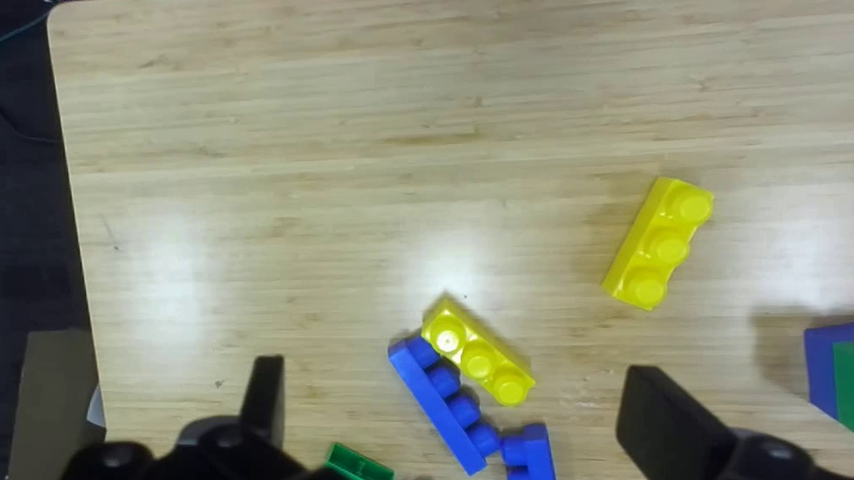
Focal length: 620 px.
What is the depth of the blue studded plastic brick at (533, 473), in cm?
49.9
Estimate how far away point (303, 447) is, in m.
0.598
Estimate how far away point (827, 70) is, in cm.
44.9
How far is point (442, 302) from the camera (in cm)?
53.6
